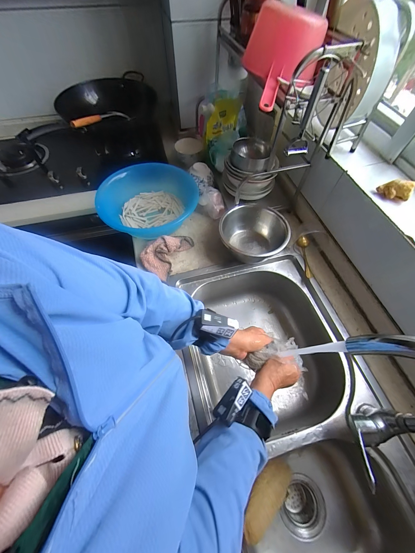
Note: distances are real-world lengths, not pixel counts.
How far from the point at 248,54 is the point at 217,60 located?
386 mm

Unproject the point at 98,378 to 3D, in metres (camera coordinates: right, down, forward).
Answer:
(-0.085, 0.080, 0.168)

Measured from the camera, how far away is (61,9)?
0.766 meters

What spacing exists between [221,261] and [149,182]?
394 mm

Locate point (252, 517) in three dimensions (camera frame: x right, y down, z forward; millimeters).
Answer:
(83, 442, 394)

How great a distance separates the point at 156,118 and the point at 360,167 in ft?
2.649

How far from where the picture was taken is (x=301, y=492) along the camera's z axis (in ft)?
1.925

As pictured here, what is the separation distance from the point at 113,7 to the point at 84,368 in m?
1.225

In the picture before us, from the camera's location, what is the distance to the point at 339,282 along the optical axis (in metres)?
0.633

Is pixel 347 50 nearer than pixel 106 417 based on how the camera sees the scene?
No

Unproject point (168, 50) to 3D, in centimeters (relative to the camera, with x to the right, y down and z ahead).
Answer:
(-14.2, -82.3, 78.6)

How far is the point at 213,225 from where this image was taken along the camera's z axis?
2.408 ft

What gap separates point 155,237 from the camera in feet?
2.191

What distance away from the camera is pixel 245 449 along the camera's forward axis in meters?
0.301

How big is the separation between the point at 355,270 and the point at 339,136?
0.347 m

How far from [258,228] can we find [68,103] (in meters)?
0.883

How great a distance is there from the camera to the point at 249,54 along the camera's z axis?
468mm

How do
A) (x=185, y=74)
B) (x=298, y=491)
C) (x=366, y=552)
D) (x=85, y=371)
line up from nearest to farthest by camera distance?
(x=85, y=371) < (x=366, y=552) < (x=298, y=491) < (x=185, y=74)

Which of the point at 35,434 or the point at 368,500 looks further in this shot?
the point at 368,500

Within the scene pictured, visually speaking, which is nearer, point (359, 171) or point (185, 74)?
point (359, 171)

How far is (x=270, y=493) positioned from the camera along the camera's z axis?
442mm

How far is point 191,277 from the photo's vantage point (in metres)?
0.635

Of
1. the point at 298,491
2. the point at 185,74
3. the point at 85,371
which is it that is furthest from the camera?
the point at 185,74
